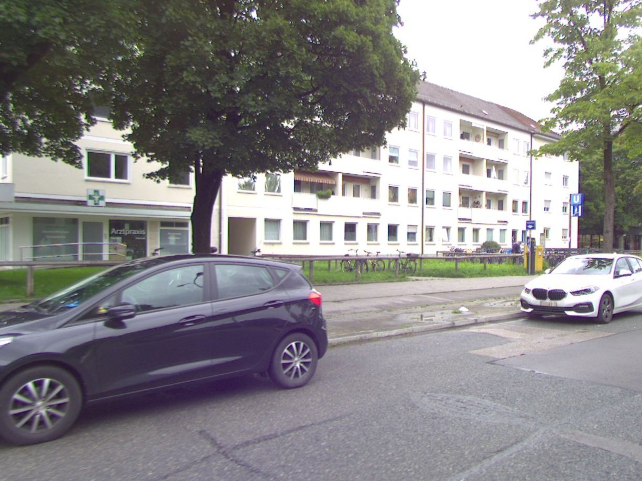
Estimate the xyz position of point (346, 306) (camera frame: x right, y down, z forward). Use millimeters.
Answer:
(602, 1459, 11847)

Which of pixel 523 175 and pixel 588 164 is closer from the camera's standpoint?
pixel 523 175

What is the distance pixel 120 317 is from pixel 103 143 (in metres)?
24.6

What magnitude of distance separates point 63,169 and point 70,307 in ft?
77.8

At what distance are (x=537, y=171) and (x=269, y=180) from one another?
1294 inches

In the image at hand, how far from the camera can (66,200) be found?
25.9m

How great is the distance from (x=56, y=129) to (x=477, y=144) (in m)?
36.7

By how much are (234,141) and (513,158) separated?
43368mm

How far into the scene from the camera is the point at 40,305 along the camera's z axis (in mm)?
5189

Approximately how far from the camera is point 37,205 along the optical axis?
24335 mm

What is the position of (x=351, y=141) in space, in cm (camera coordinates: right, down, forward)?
(107, -329, 1795)

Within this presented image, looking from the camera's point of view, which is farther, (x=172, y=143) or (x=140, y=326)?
(x=172, y=143)

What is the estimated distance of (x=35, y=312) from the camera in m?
4.62

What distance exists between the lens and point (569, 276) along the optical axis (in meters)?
11.0

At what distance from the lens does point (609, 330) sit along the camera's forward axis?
9.27 meters

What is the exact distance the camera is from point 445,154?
143ft

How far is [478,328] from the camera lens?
982 cm

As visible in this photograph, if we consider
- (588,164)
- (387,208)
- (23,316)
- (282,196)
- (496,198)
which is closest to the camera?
(23,316)

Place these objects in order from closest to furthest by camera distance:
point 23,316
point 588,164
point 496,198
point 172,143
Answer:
point 23,316
point 172,143
point 496,198
point 588,164

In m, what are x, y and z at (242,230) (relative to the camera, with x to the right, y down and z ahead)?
(-4.92, -0.64, 33.60)

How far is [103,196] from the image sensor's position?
26306mm

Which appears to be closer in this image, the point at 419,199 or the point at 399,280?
the point at 399,280

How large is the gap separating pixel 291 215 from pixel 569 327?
25.2m
